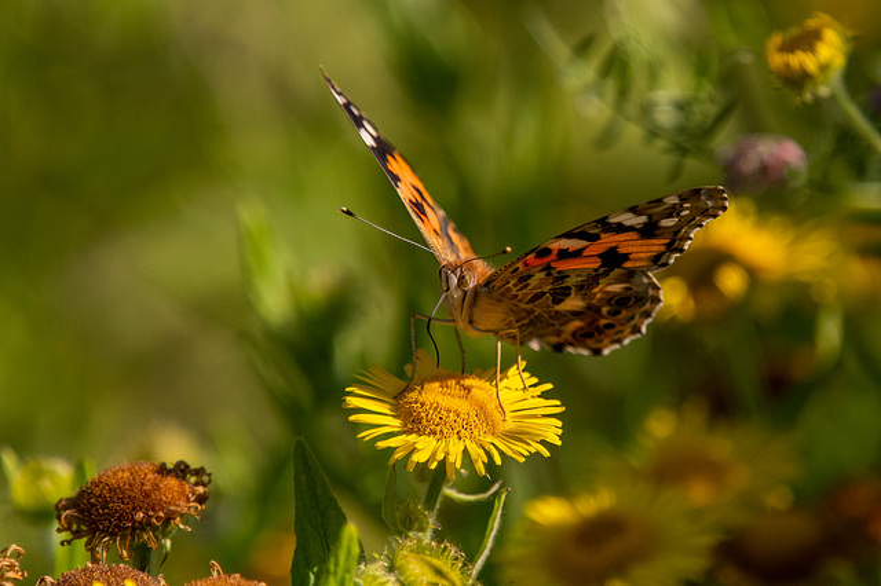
In this picture, how far from the camera is the yellow daisy flower at 456,414?
6.5 inches.
In this picture, how far from the camera is the surface at 404,68?
9.8 inches.
In this picture, how far from the camera is the dried brown flower head at 132,505?
6.0 inches.
In this picture, how far from the camera is the purple flower bud at 763,163?
7.6 inches.
